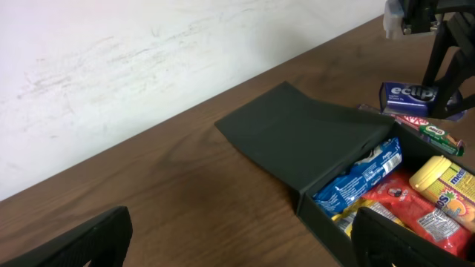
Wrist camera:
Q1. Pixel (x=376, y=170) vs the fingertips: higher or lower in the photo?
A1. Higher

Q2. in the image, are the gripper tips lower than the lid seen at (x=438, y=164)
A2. Yes

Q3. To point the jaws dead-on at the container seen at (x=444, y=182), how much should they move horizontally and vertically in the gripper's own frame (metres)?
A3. Right 0.26 m, down 0.12 m

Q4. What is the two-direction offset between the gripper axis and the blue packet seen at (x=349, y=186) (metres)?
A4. Right 0.16 m, down 0.15 m

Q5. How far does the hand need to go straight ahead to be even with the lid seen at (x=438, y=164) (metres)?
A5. About 0.19 m

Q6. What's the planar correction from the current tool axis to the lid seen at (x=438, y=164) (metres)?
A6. Right 0.26 m, down 0.10 m

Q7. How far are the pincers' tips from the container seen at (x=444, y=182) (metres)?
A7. About 0.33 m

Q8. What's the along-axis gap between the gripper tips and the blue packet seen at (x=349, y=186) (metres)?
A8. About 0.21 m

